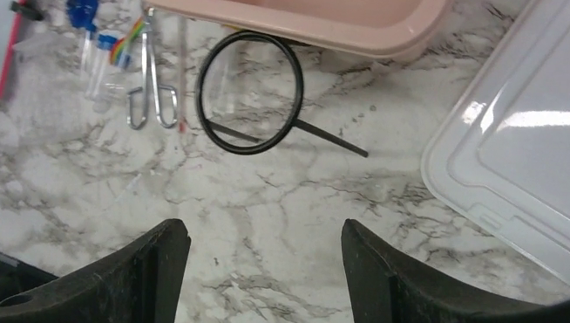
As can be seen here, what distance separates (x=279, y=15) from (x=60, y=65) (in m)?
0.42

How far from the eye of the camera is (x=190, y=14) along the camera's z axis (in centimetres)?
24.7

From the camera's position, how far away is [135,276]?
94mm

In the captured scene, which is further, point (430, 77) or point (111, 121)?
point (111, 121)

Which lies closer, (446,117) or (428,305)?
(428,305)

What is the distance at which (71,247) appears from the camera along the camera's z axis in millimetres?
511

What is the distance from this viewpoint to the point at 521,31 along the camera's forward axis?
11.20 inches

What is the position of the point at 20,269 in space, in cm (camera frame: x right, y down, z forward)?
(-40.3, 16.4, 55.4)

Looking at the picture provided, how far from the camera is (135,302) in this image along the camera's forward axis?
9.4 cm

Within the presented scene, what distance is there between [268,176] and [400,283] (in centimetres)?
30.6

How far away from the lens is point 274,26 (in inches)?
8.59

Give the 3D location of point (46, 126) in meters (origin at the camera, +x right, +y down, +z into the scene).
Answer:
(-0.338, -0.050, 0.526)

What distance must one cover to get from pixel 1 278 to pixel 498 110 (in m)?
0.67

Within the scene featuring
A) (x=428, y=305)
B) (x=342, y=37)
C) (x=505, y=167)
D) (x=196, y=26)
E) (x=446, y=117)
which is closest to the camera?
(x=428, y=305)

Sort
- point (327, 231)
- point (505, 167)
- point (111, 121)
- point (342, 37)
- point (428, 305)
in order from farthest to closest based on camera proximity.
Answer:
point (111, 121)
point (327, 231)
point (505, 167)
point (342, 37)
point (428, 305)

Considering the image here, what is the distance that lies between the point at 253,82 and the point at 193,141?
0.10 metres

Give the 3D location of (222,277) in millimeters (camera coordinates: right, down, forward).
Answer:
(-69, 127, 409)

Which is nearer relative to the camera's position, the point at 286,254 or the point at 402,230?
the point at 402,230

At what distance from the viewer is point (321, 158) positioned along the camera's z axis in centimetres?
36.2

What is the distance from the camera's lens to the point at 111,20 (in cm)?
46.9

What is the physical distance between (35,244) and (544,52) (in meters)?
0.65

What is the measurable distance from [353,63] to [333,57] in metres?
0.02

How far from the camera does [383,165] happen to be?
13.32 inches
